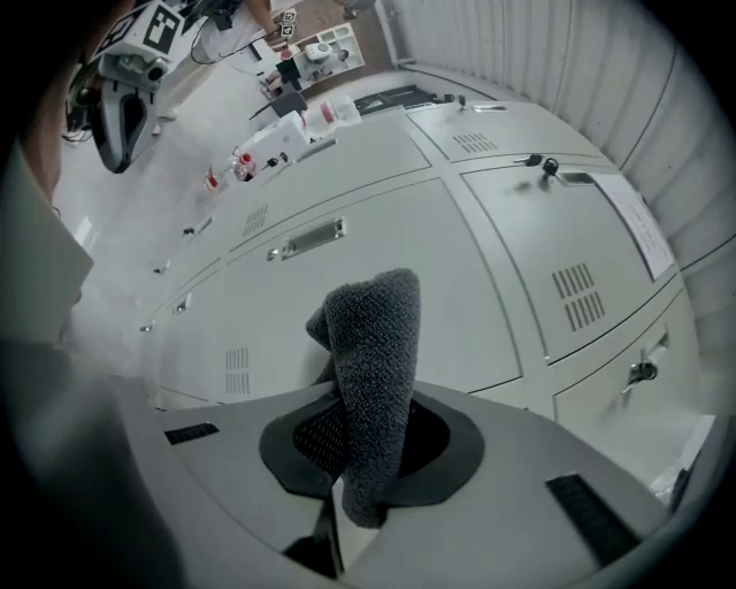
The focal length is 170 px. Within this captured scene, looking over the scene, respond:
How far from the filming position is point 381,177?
242 mm

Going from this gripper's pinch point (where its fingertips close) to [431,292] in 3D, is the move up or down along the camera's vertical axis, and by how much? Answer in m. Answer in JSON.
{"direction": "up", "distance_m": 0.053}

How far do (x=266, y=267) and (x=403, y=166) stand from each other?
0.271m

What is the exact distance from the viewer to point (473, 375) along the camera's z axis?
13.4 centimetres

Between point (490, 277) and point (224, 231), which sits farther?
point (224, 231)

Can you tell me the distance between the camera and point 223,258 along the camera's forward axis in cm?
30.4

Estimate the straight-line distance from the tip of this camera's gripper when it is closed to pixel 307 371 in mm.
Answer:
101

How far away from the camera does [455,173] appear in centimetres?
20.9

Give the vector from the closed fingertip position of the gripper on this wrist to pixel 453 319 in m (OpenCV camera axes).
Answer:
(0.080, -0.028, 0.047)

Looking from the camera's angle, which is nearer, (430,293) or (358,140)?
(430,293)

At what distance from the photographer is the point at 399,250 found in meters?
0.192

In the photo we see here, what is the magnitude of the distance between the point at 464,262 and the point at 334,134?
47.3 centimetres

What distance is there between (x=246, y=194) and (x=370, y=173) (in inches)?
15.01

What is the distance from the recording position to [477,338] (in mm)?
142

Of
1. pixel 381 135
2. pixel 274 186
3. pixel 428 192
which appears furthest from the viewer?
pixel 274 186

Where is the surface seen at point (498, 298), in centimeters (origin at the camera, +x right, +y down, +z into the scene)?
(11.9, 0.5, 14.8)

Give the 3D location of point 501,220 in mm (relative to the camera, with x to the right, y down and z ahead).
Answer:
(149, -86, 170)

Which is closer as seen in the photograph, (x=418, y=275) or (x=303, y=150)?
(x=418, y=275)

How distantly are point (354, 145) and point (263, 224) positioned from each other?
25.0cm

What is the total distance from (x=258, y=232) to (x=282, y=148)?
1.504 metres

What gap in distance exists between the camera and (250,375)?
0.191 meters

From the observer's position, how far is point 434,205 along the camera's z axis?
0.200m

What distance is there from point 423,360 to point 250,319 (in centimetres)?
24.1

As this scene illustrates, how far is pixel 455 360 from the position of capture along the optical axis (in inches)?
5.59

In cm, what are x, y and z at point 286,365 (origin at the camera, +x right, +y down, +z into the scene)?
(-10.5, 8.5, 18.3)

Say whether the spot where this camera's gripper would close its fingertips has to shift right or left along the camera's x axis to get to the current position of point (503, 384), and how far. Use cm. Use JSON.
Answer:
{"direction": "right", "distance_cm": 12.0}

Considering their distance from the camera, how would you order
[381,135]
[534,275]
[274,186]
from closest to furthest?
[534,275], [381,135], [274,186]
